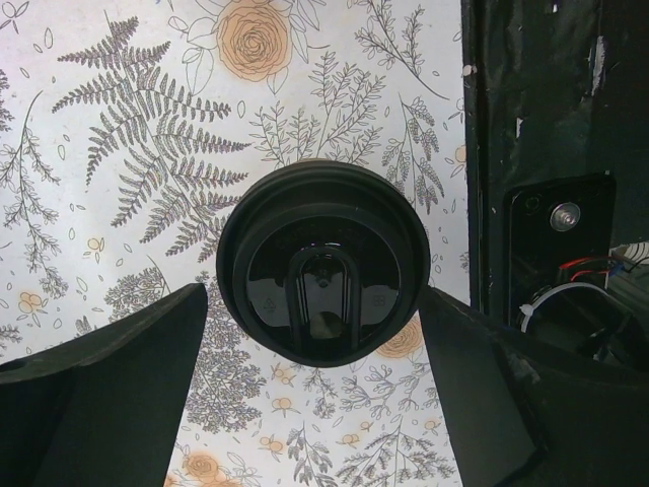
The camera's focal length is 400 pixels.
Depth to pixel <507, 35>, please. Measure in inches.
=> 8.7 inches
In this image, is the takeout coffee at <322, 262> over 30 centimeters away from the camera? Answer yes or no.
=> no
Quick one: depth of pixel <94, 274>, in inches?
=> 10.3 inches
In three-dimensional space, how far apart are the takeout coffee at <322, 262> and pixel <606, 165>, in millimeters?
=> 219 millimeters
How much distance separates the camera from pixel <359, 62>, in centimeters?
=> 22.1 centimeters
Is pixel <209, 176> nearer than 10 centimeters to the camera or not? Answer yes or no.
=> no
